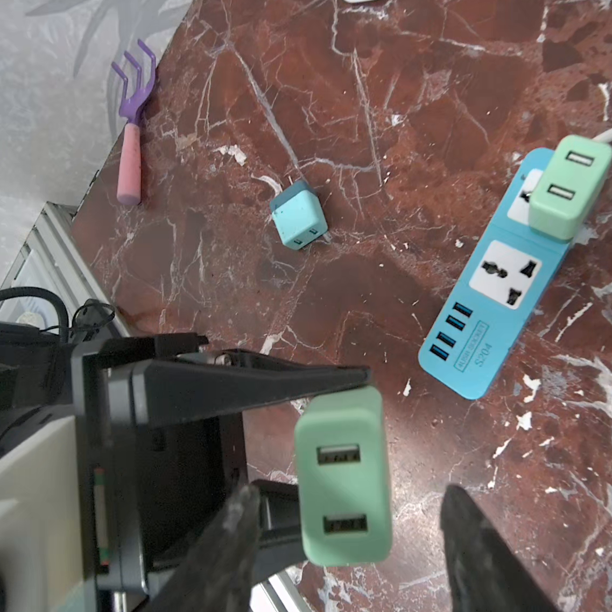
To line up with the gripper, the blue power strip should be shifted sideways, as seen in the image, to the left.
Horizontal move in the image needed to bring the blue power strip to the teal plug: left.
